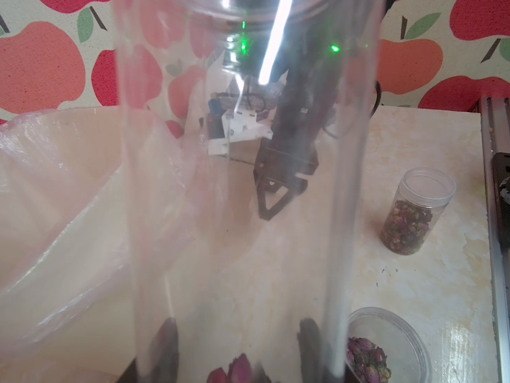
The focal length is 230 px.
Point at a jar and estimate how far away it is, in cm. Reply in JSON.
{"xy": [427, 188], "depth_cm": 28.6}
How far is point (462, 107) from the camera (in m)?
0.585
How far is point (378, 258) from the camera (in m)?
0.359
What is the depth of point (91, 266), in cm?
14.4
